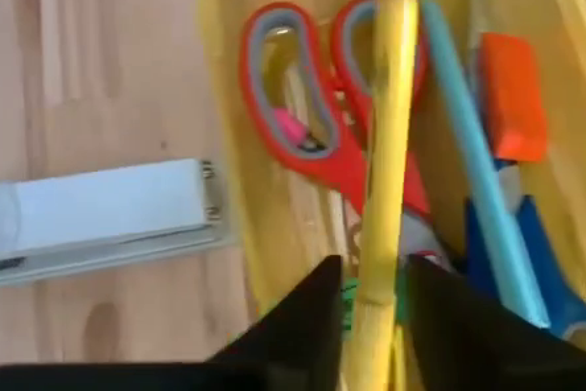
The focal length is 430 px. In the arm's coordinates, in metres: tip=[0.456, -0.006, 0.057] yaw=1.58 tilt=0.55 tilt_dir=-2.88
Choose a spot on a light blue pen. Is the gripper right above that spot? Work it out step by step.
Light blue pen: pixel (469, 134)
Where the gripper would land: (379, 270)
Offset right in the picture ≈ 0.028 m
Offset up in the picture ≈ 0.044 m
Picture right, in the arm's axes = (cos(yaw), sin(yaw)) = (cos(1.58), sin(1.58)) = (-0.009, 1.000)
Picture up, in the arm's axes = (-sin(yaw), cos(yaw)) = (-1.000, -0.009)
Move = offset right × picture right + offset up × picture up = 0.028 × (-0.009, 1.000) + 0.044 × (-1.000, -0.009) = (-0.044, 0.028) m
Goal = tip + move = (0.456, -0.006) + (-0.044, 0.028) = (0.412, 0.022) m
Length of the move = √((-0.044)² + 0.028²) = 0.052 m
Lined up (within 0.02 m)? 0.052 ≥ 0.02, so no
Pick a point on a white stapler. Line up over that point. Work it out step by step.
White stapler: pixel (107, 218)
Where the gripper would land: (379, 270)
Offset right in the picture ≈ -0.090 m
Offset up in the picture ≈ 0.017 m
Picture right, in the arm's axes = (cos(yaw), sin(yaw)) = (cos(1.58), sin(1.58)) = (-0.009, 1.000)
Picture up, in the arm's axes = (-sin(yaw), cos(yaw)) = (-1.000, -0.009)
Move = offset right × picture right + offset up × picture up = -0.090 × (-0.009, 1.000) + 0.017 × (-1.000, -0.009) = (-0.016, -0.090) m
Goal = tip + move = (0.456, -0.006) + (-0.016, -0.090) = (0.440, -0.096) m
Length of the move = √((-0.016)² + (-0.090)²) = 0.091 m
Lined up already (within 0.02 m)? 0.091 ≥ 0.02, so no
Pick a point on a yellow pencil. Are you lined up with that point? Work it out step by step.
Yellow pencil: pixel (386, 159)
Where the gripper would land: (379, 270)
Offset right in the picture ≈ 0.003 m
Offset up in the picture ≈ 0.025 m
Picture right, in the arm's axes = (cos(yaw), sin(yaw)) = (cos(1.58), sin(1.58)) = (-0.009, 1.000)
Picture up, in the arm's axes = (-sin(yaw), cos(yaw)) = (-1.000, -0.009)
Move = offset right × picture right + offset up × picture up = 0.003 × (-0.009, 1.000) + 0.025 × (-1.000, -0.009) = (-0.025, 0.003) m
Goal = tip + move = (0.456, -0.006) + (-0.025, 0.003) = (0.431, -0.003) m
Length of the move = √((-0.025)² + 0.003²) = 0.025 m
Lined up (within 0.02 m)? 0.025 ≥ 0.02, so no
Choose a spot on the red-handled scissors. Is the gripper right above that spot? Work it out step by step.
Red-handled scissors: pixel (310, 93)
Where the gripper would land: (379, 270)
Offset right in the picture ≈ -0.027 m
Offset up in the picture ≈ 0.066 m
Picture right, in the arm's axes = (cos(yaw), sin(yaw)) = (cos(1.58), sin(1.58)) = (-0.009, 1.000)
Picture up, in the arm's axes = (-sin(yaw), cos(yaw)) = (-1.000, -0.009)
Move = offset right × picture right + offset up × picture up = -0.027 × (-0.009, 1.000) + 0.066 × (-1.000, -0.009) = (-0.066, -0.028) m
Goal = tip + move = (0.456, -0.006) + (-0.066, -0.028) = (0.390, -0.034) m
Length of the move = √((-0.066)² + (-0.028)²) = 0.072 m
Lined up (within 0.02 m)? 0.072 ≥ 0.02, so no
